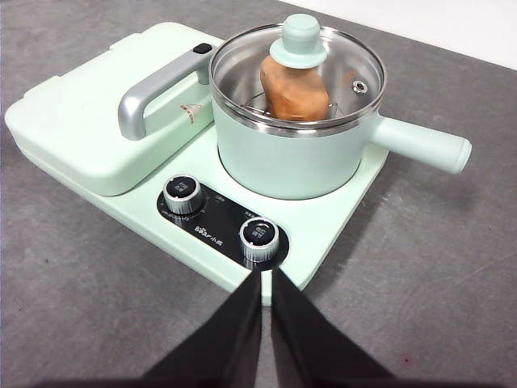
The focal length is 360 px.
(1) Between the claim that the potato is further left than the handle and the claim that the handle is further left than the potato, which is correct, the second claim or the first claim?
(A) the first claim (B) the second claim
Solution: A
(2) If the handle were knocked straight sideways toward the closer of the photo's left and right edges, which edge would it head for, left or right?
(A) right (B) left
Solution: A
